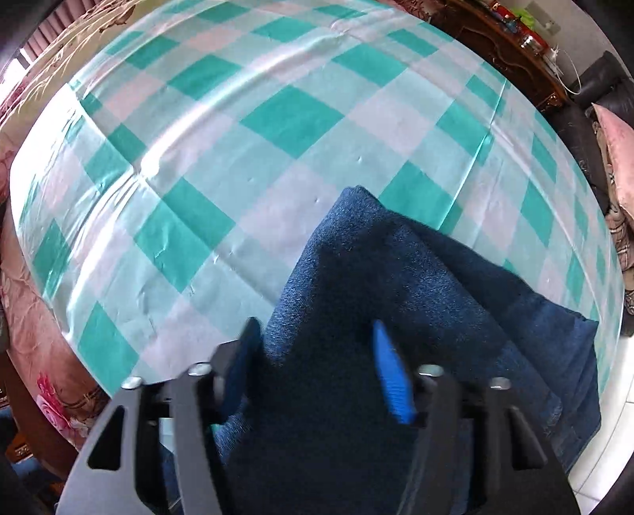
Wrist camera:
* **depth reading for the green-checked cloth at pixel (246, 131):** 15 cm.
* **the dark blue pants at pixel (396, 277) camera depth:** 12 cm.
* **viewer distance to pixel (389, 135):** 16 cm.
